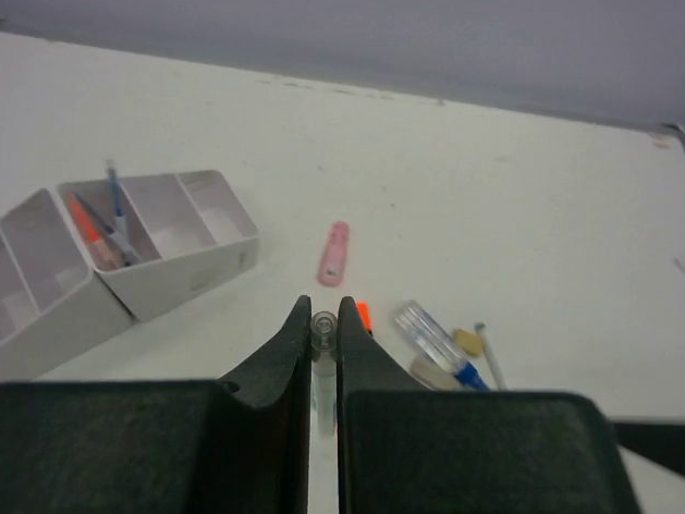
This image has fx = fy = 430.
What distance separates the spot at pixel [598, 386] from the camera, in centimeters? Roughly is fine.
50
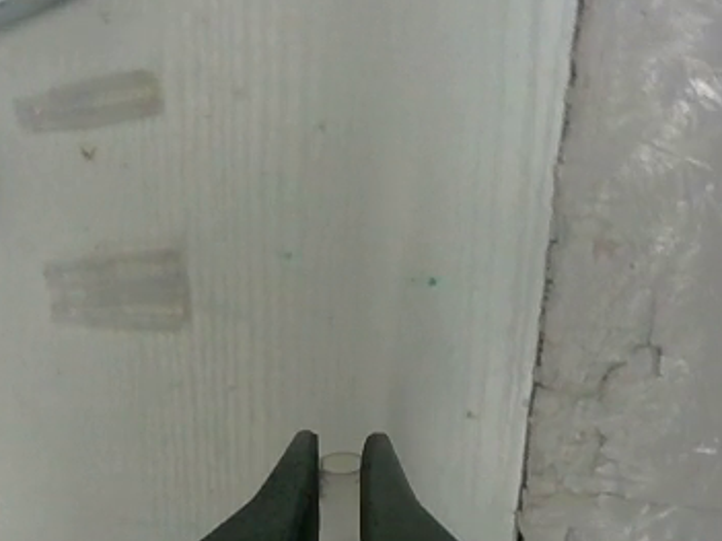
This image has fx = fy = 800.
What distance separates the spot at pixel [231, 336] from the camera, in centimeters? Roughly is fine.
21
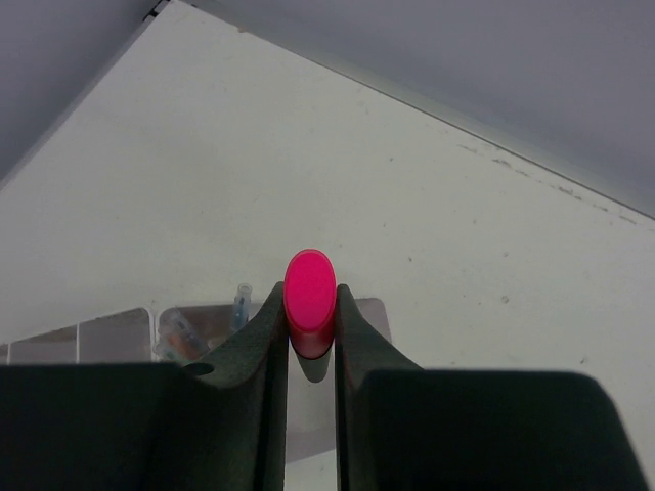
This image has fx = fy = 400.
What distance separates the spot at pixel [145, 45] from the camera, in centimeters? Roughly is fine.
44
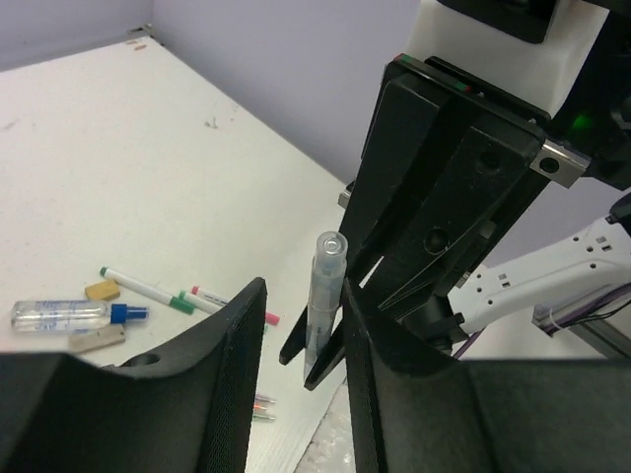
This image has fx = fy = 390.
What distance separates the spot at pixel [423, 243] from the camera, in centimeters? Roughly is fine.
14
